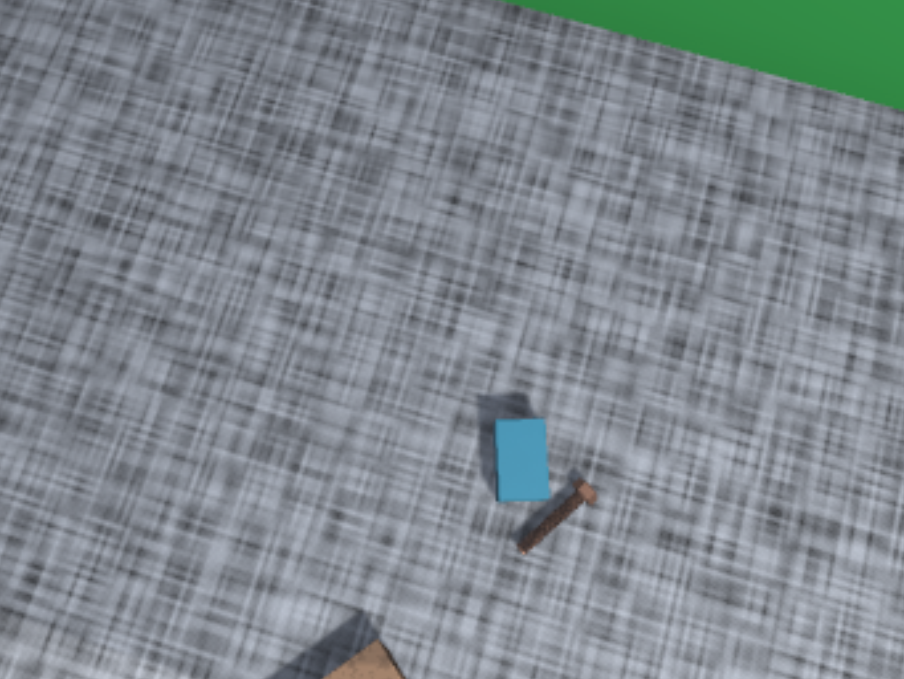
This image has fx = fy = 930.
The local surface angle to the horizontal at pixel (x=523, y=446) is 0°.
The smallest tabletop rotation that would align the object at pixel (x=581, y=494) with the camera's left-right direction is 41°.
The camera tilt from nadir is 12°.
